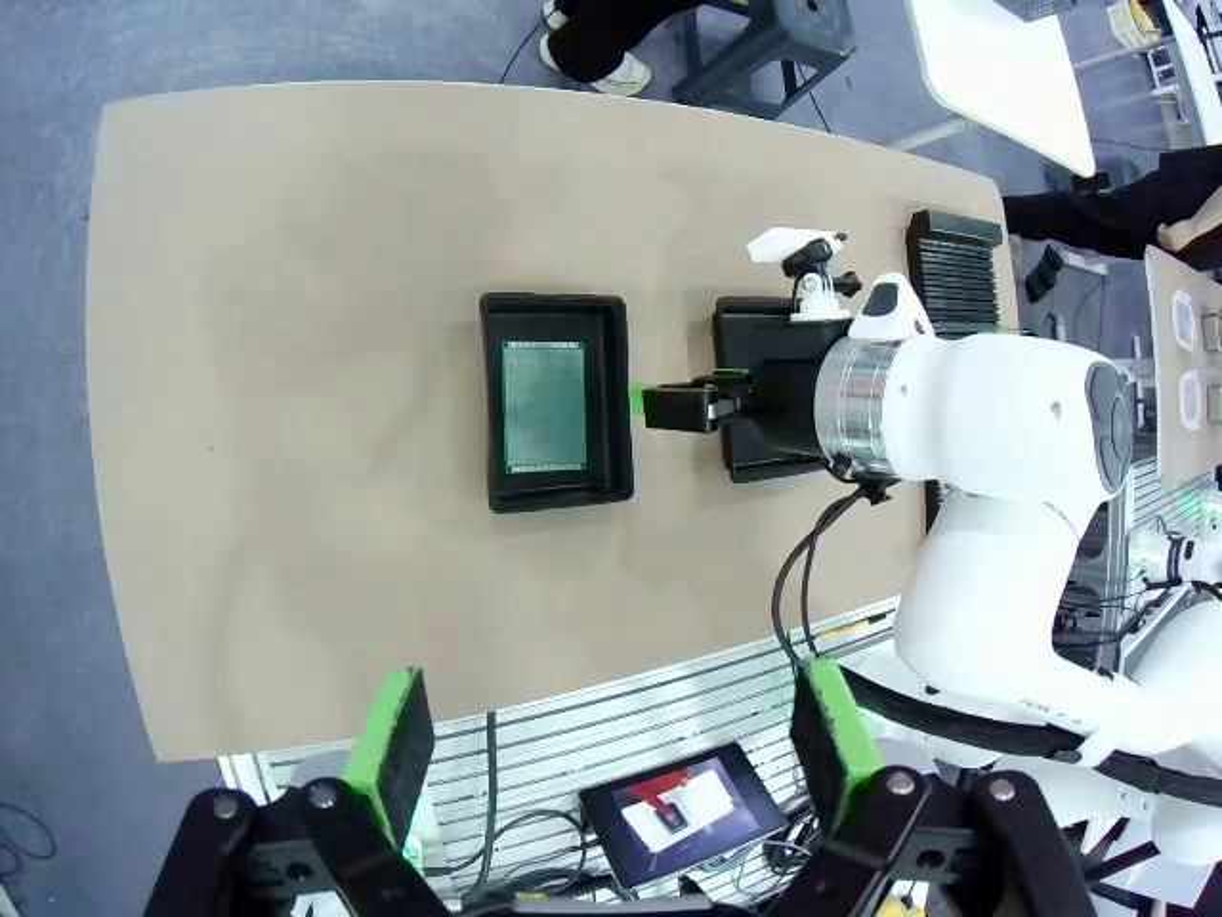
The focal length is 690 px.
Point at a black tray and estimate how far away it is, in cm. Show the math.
Location: (562, 339)
Edge pixels: (552, 294), (561, 506)
Size in pixels = √((561 - 552)² + (506 - 294)²) = 212 px
True size ≈ 19.1 cm
Distance = focal length · true size / size in pixels = 690 · 19.1 / 212 = 62.2 cm
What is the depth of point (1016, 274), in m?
2.270
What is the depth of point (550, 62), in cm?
147.6
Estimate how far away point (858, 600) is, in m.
0.818
